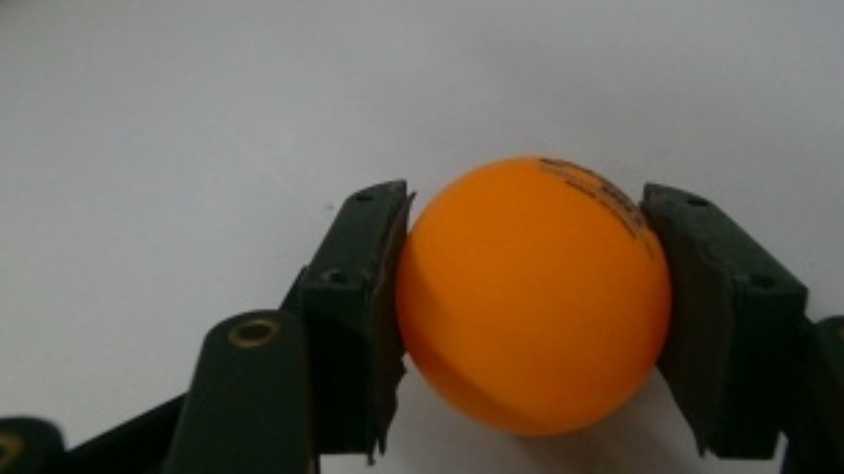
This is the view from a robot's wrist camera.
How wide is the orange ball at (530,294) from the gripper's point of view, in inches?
My estimate is 1.3 in.
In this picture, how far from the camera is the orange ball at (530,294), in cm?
Looks like 6.7 cm.
